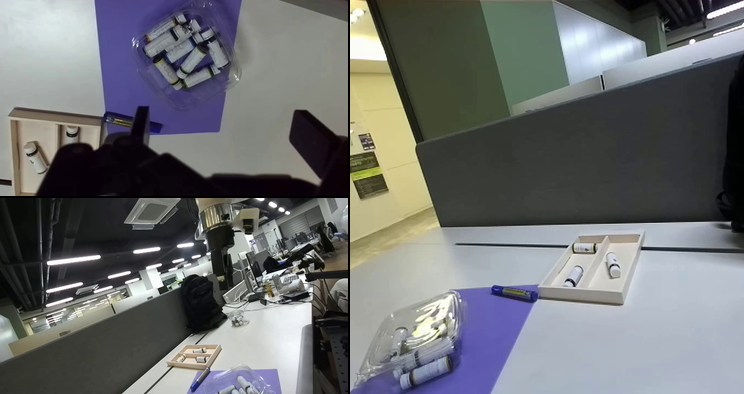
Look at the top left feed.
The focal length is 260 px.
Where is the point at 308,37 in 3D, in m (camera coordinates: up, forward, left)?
(0.123, 0.535, -0.272)

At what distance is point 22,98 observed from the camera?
531mm

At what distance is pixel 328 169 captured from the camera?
0.307 ft

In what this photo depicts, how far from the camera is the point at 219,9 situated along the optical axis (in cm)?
47.9

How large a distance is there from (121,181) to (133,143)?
1.8 cm

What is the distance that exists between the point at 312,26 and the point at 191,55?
254 mm

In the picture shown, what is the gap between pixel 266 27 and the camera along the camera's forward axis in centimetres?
51.1

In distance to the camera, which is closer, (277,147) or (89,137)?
(89,137)

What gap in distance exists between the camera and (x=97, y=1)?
1.467 ft

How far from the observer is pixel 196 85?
0.556 metres

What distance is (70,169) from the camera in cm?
9.7

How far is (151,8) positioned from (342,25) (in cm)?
38.4

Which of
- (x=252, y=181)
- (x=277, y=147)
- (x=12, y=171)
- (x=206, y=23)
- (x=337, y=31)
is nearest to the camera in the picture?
(x=252, y=181)

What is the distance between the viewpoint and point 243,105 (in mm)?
607

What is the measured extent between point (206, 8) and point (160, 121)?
0.262 metres

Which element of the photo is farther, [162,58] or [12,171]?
[12,171]

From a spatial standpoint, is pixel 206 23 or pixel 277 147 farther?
pixel 277 147

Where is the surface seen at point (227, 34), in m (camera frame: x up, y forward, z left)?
(0.122, 0.507, -0.103)

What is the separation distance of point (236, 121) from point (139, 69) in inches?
10.47

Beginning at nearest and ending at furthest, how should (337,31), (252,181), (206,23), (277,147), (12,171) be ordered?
(252,181) → (206,23) → (337,31) → (12,171) → (277,147)

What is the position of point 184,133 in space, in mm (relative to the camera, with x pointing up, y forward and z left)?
(-84, 626, -25)

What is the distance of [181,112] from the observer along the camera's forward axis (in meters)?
0.591

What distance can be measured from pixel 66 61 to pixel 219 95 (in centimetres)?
31.9
